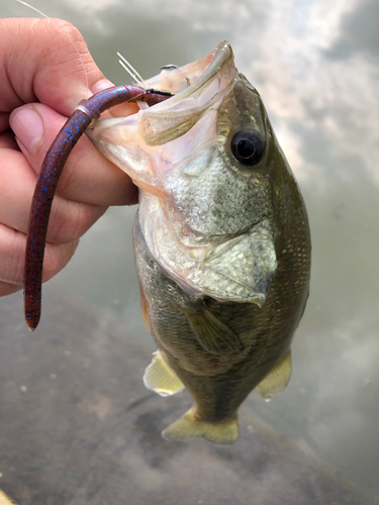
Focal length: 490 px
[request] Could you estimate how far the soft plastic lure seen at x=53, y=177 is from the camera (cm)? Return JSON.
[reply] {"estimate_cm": 16.1}
